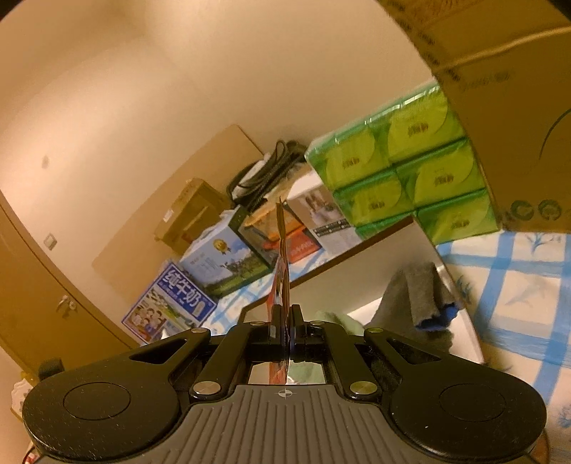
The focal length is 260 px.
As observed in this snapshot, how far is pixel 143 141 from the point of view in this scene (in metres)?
1.48

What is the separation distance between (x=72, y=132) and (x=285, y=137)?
145.8 centimetres

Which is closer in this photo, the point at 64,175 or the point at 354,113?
the point at 354,113

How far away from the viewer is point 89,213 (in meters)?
1.36

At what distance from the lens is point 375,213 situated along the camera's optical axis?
45.5 cm

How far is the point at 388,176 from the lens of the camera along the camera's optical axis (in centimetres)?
39.8

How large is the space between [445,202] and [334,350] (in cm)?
38.9

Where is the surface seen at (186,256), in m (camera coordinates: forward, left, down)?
(0.872, 0.335, 0.033)

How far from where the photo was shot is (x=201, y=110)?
1.62 metres

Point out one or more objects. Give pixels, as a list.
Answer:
- red packet (282, 271)

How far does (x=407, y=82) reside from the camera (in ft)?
2.42

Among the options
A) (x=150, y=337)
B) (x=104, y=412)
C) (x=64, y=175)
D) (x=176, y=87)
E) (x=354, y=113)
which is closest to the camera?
(x=104, y=412)

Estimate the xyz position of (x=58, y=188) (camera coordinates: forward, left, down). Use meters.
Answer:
(1.253, 1.482, -0.387)

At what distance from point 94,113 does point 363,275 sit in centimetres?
193.2

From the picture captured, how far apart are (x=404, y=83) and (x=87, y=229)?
1.85 metres

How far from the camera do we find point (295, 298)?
456 mm

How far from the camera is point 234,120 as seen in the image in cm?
168.1

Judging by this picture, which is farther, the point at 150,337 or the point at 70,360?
the point at 70,360
